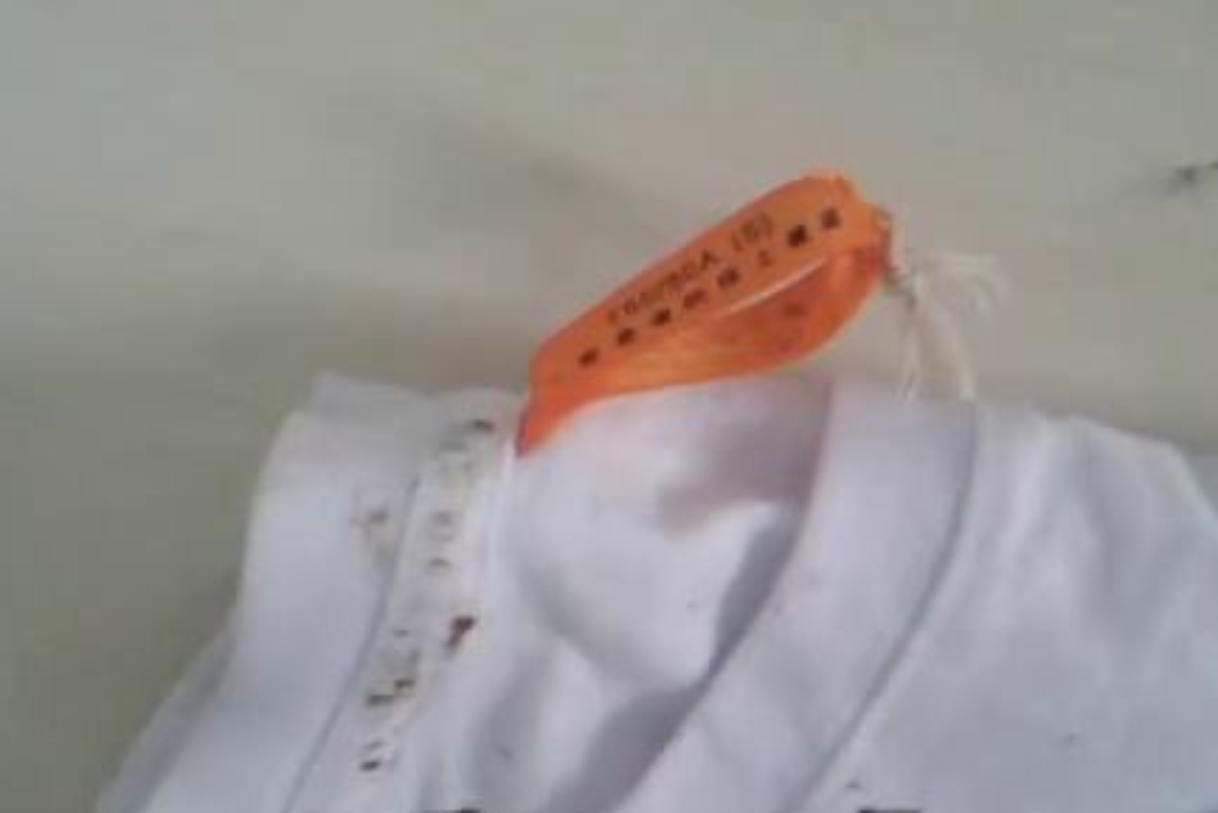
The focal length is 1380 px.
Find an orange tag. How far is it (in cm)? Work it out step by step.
Position in the image: (704, 296)
Edges: (530, 389), (893, 228)
Apparent size = sqrt((893 - 530)^2 + (389 - 228)^2) = 397 px
Actual size: about 4.4 cm
Depth = focal length * actual size / apparent size = 1380 * 4.4 / 397 = 15.3 cm
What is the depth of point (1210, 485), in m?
0.160
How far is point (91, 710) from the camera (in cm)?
18.9
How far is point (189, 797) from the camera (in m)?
0.160
